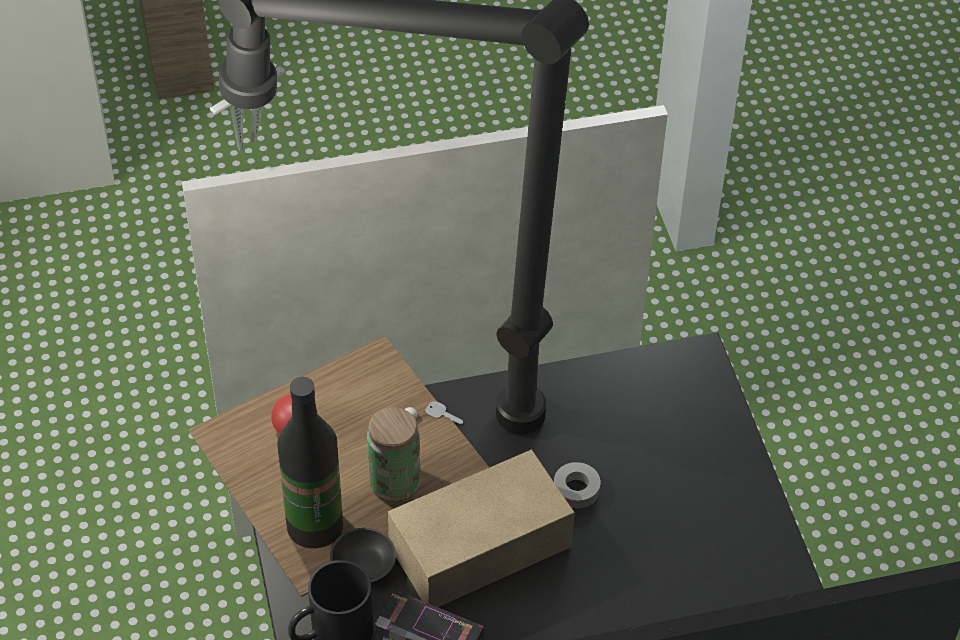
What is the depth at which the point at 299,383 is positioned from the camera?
236.0 centimetres

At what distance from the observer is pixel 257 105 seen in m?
2.556

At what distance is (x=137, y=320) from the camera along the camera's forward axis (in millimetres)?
3826

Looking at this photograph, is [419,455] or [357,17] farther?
[419,455]

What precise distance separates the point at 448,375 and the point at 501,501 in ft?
2.563

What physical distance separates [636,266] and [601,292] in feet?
0.250

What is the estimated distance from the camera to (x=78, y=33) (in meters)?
3.735

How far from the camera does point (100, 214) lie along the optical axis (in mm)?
4010

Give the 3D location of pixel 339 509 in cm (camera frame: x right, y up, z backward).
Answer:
(-18.5, -24.9, -253.8)

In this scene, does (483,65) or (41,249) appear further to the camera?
(483,65)

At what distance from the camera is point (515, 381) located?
8.611ft

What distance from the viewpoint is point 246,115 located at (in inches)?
165.53

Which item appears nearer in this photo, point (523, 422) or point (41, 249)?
point (523, 422)

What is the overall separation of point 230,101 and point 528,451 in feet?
2.000

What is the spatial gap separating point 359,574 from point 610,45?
2.192m

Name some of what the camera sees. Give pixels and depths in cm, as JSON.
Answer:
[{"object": "jar", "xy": [394, 454], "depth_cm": 253.0}, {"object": "bottle", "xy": [309, 472], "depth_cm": 243.1}]

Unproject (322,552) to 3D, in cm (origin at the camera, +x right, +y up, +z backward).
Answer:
(-20.9, -30.8, -256.0)

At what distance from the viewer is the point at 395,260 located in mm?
3027
